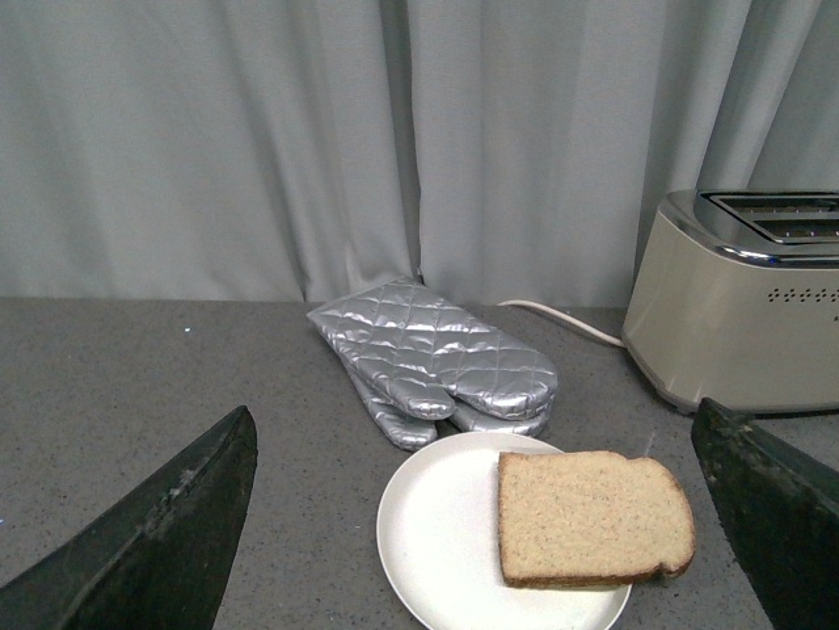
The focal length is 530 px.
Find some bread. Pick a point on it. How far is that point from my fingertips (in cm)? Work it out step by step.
Where the fingertips would meet: pixel (472, 418), depth ≈ 10.2 cm
Bread: pixel (598, 517), depth ≈ 39.3 cm
Forward = object depth − fingertip depth = 39.3 − 10.2 = 29.1 cm
Right of the fingertips ≈ 12.5 cm
Down from the fingertips ≈ 12.8 cm
Distance = √(forward² + right² + down²) = √(29.1² + 12.5² + 12.8²) = 34.2 cm
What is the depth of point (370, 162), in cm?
58.0
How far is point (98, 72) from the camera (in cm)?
53.6
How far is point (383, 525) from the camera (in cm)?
39.3
